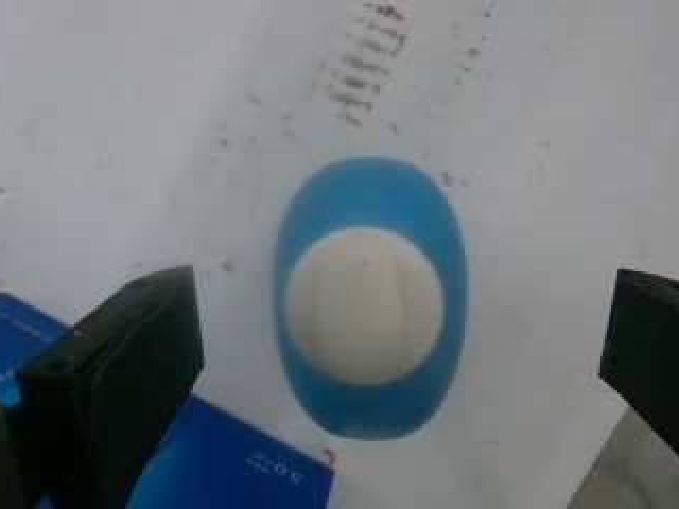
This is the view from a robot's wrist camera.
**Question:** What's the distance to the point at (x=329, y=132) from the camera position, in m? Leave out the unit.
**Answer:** 0.276

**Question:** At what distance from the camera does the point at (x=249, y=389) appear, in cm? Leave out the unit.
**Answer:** 29.3

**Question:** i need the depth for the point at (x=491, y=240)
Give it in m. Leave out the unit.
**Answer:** 0.272

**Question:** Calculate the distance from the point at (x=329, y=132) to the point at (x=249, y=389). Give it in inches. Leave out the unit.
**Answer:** 6.6

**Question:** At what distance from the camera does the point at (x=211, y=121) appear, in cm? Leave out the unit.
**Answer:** 28.3

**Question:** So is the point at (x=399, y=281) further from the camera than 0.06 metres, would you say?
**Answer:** Yep

